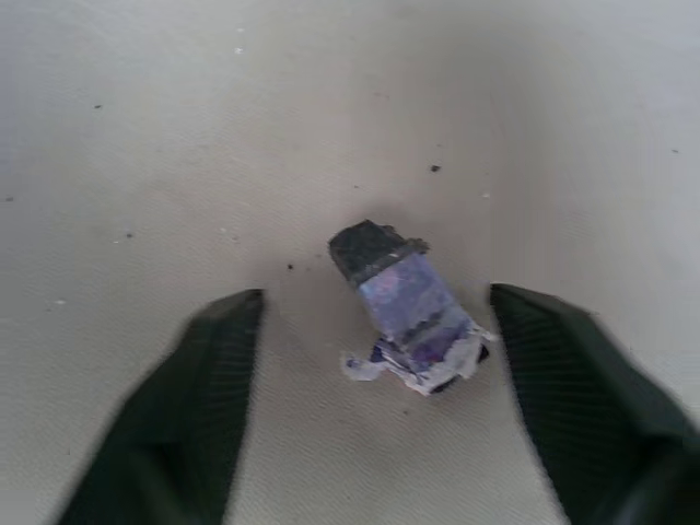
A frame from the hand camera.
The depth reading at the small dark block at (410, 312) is 92mm.
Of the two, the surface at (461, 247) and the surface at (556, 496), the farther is the surface at (461, 247).
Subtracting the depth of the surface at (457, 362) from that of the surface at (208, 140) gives 23mm.
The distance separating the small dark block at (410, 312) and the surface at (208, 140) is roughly 69mm.
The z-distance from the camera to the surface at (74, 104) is 114mm.
